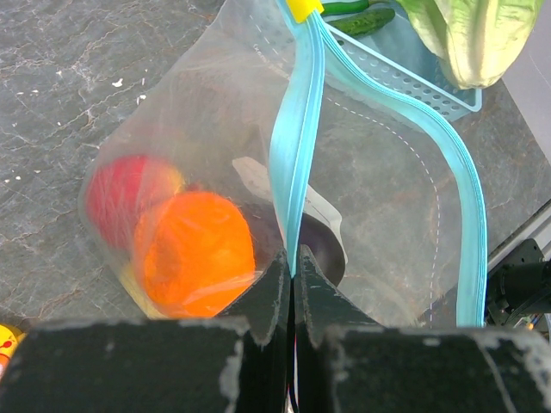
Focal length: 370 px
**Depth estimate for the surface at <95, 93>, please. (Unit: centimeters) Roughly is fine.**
Approximately 34 centimeters.

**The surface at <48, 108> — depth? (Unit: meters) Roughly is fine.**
It's roughly 0.32 meters from the lens.

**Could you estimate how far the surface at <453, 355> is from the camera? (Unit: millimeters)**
It's about 31 millimeters away.

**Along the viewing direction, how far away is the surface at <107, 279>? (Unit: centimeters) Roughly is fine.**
30 centimeters or so.

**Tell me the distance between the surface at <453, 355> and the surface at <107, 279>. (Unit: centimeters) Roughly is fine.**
It comes to 31 centimeters.

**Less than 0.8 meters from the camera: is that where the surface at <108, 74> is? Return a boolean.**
true

